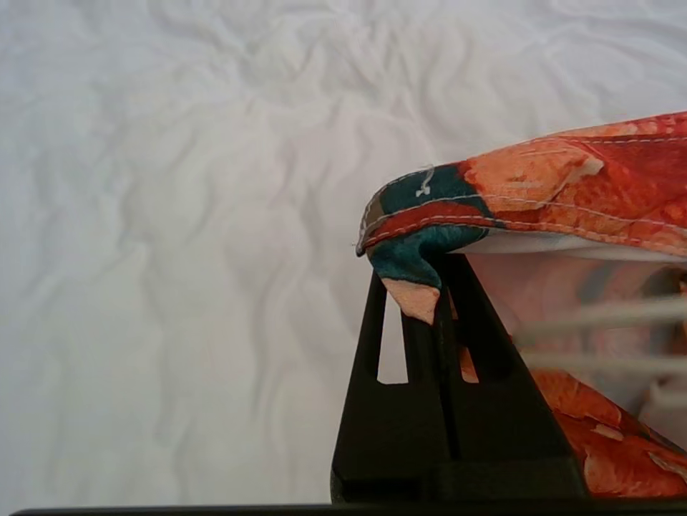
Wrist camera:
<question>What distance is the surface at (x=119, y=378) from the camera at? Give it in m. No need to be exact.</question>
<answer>Around 0.30 m.</answer>
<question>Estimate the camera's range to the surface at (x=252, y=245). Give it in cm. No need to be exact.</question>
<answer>Around 34 cm.</answer>
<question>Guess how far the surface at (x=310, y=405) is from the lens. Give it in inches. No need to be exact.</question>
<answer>Around 11 in.</answer>
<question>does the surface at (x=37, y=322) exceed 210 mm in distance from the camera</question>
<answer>Yes.</answer>
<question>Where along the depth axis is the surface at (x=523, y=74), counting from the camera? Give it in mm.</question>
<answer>Around 383 mm.</answer>
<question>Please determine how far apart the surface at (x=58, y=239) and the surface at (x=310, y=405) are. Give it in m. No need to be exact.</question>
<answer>Around 0.23 m.</answer>
